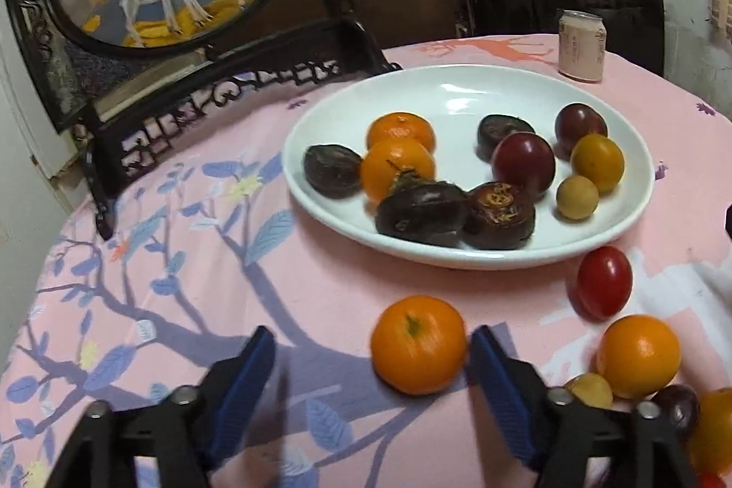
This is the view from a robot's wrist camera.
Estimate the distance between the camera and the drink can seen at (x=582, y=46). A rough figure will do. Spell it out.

Twenty-nine centimetres.

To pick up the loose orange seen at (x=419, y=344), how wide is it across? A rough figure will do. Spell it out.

Four centimetres.

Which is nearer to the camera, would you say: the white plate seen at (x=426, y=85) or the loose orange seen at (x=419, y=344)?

The loose orange.

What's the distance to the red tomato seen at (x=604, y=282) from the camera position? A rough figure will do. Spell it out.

Twelve centimetres.

